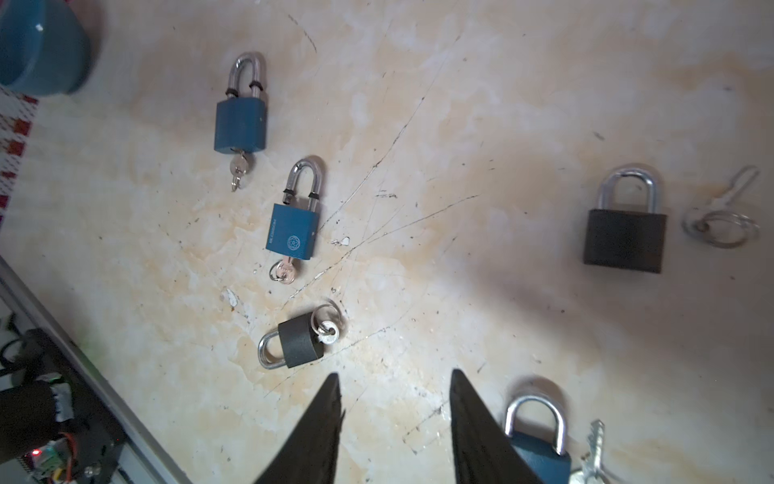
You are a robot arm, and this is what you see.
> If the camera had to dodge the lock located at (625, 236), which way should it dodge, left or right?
Left.
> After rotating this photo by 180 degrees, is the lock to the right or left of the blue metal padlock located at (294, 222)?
Left.
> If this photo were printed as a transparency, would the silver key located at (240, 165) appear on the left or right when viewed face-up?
Left.
